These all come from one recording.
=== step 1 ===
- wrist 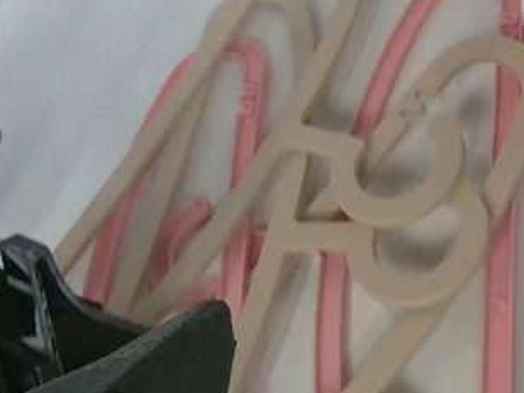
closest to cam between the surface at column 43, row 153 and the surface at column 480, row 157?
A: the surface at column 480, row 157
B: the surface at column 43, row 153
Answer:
A
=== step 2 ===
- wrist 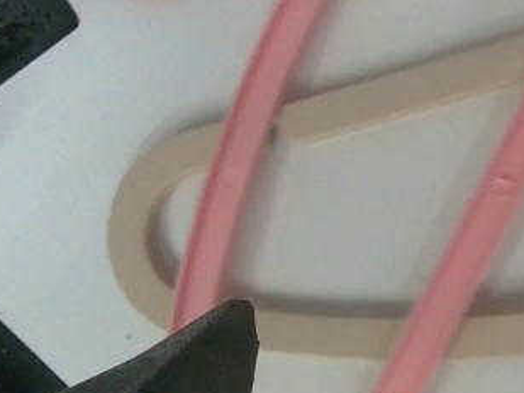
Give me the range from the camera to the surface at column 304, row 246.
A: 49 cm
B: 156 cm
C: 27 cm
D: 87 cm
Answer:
C
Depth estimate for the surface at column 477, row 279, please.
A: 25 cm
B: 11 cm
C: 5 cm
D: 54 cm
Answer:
A
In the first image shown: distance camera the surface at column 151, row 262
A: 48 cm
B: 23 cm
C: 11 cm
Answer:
A
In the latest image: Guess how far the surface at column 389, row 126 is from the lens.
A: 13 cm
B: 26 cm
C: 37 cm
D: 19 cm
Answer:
B
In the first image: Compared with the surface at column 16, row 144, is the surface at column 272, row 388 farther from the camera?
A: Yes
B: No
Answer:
B
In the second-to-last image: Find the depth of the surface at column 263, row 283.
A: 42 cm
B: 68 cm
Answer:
A
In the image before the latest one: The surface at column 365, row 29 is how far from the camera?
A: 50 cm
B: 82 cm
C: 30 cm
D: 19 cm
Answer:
A
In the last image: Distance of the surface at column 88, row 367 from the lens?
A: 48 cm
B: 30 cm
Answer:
B
